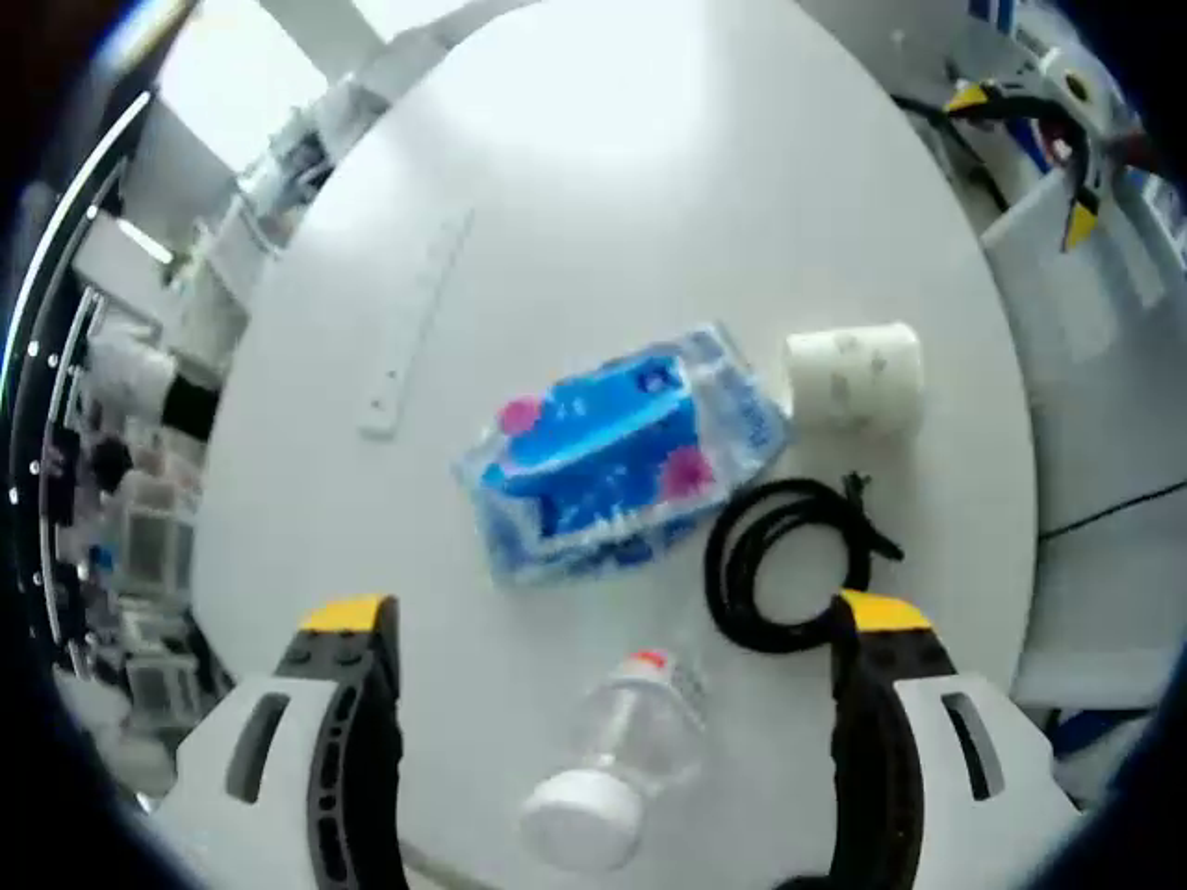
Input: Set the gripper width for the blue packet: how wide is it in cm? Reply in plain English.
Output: In reality, the blue packet is 12.4 centimetres wide.
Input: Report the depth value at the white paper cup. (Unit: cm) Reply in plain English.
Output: The depth of the white paper cup is 18.9 centimetres.
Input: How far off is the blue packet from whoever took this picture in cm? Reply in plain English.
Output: The distance between the lens and the blue packet is 22.3 centimetres.
